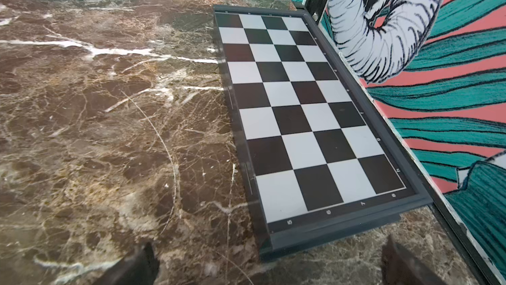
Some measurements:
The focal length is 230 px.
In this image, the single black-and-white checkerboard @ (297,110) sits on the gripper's right.
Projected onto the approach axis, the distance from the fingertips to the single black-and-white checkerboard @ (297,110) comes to 114mm.
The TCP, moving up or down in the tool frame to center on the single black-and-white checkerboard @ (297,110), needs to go 10mm up.
